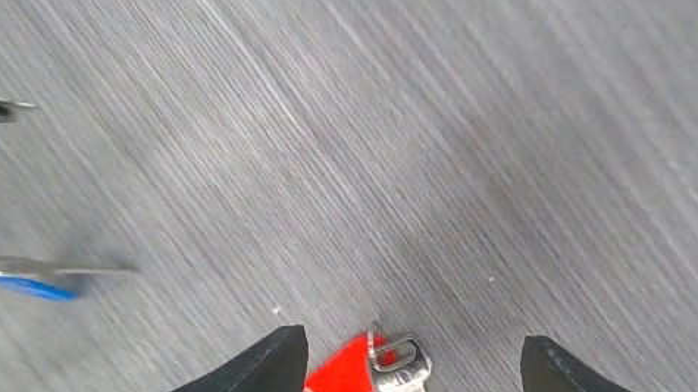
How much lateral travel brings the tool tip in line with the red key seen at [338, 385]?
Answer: I'd say 30 millimeters left.
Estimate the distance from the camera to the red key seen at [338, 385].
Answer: Depth: 226 millimeters.
